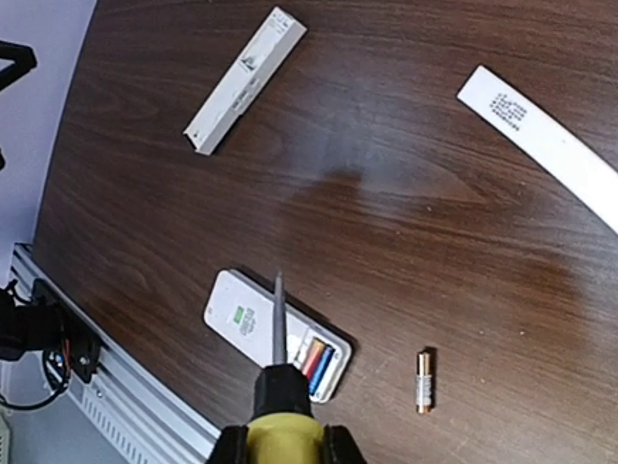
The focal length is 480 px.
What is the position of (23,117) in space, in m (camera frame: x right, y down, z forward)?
(-0.444, -0.173, 0.641)

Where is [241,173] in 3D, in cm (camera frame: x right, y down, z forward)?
(-6.1, -5.3, 43.2)

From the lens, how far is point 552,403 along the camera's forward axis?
274 millimetres

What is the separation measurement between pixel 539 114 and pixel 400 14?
0.14 metres

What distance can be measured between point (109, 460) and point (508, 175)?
21.56 inches

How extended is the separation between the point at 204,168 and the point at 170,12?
21.5 centimetres

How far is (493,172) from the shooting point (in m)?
0.31

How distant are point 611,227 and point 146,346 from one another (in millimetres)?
450

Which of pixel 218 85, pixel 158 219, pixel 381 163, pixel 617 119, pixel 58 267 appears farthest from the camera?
pixel 58 267

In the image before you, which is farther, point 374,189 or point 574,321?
point 374,189

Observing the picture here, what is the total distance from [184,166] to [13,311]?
0.30 metres

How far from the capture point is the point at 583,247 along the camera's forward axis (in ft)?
0.89

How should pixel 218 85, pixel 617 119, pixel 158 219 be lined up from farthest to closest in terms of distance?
1. pixel 158 219
2. pixel 218 85
3. pixel 617 119

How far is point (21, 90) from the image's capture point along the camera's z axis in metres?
0.63

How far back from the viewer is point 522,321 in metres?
0.29

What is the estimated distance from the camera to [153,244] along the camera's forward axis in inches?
19.52

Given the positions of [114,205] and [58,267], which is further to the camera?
[58,267]

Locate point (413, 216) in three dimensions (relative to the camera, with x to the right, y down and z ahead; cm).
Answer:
(7.4, -1.1, 33.9)

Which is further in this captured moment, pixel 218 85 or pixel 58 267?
pixel 58 267

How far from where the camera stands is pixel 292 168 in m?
0.40

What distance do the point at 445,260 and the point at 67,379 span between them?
51.9 cm

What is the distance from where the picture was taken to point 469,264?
1.030 feet

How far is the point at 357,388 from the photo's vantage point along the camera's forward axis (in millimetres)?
354
